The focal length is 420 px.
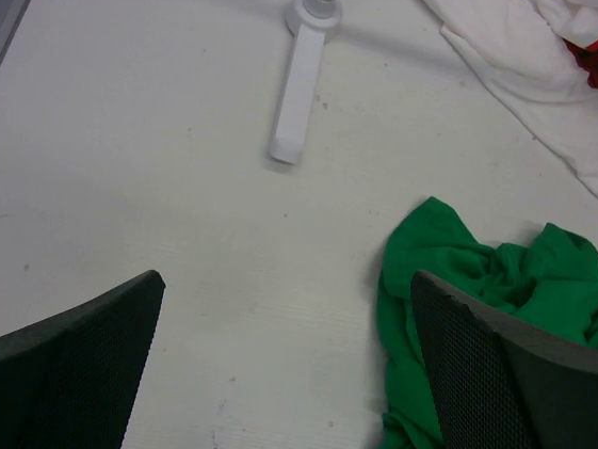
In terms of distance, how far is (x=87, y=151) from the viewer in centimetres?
37.8

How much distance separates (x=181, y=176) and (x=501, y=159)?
35.6 cm

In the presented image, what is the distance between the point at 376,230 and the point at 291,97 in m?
0.158

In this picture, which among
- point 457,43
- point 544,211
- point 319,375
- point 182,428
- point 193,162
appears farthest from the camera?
point 457,43

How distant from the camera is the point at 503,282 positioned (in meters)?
0.393

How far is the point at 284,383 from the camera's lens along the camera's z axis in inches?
13.99

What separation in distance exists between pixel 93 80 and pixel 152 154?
9.4 cm

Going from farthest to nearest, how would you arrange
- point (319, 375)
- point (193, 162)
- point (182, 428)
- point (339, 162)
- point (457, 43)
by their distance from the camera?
point (457, 43) > point (339, 162) > point (193, 162) > point (319, 375) > point (182, 428)

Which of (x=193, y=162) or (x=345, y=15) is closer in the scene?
(x=193, y=162)

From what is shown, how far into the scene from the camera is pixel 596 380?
2.46 inches

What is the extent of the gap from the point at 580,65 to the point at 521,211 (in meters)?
0.224

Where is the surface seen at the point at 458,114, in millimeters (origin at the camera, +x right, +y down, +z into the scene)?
(187, -128, 482)

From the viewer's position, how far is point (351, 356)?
0.374 m

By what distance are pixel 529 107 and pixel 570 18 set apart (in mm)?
139

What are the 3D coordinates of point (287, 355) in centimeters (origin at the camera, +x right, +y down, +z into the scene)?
(-1.0, 11.5, 36.3)

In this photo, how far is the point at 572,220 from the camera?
1.556 ft

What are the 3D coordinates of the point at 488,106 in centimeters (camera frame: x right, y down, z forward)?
(22.8, -14.2, 49.6)

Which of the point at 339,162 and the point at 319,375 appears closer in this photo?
the point at 319,375

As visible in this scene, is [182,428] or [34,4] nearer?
[182,428]

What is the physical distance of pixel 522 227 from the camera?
45.6cm

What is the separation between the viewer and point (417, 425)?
1.092ft

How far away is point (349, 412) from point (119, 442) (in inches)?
11.31

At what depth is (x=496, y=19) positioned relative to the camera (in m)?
0.516
